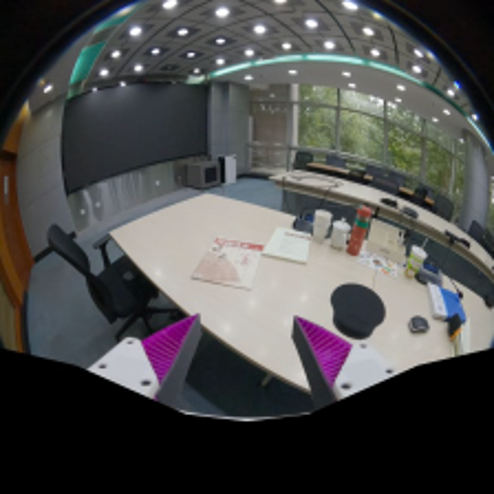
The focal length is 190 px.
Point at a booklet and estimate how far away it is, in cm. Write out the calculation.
Location: (232, 263)
Opposite edges: (203, 256), (257, 267)
Size in the image = √((257 - 203)² + (267 - 256)²) = 55 px
Real size ≈ 21.8 cm
Depth = focal length × real size / size in the image = 190 × 21.8 / 55 = 75.3 cm
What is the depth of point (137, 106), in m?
2.63
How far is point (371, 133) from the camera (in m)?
3.56
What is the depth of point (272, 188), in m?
4.38
